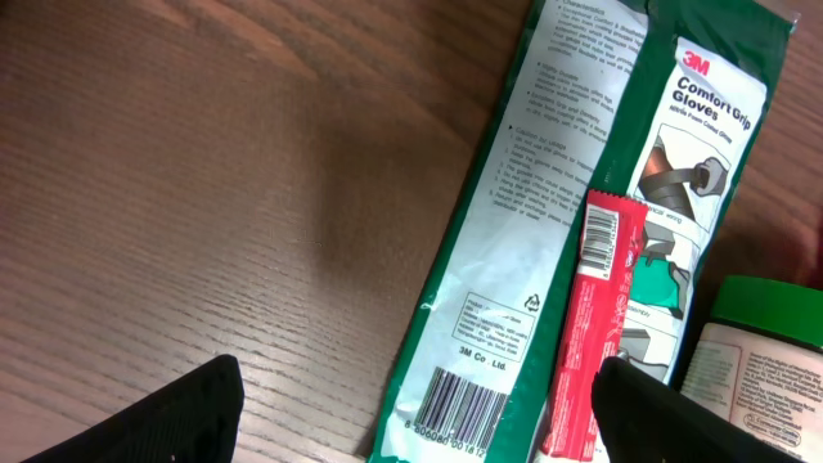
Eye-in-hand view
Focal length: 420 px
From the camera's view, does the green pack add to the count of things on the gripper's right side? Answer: yes
With the camera's rightward direction counted as positive, is the sideways correction the gripper needs to line up with the green pack negative or positive? Answer: positive
If this photo were rotated 180 degrees, which would then sit nearer the top edge, the black printed barcode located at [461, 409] or the green pack? Answer: the black printed barcode
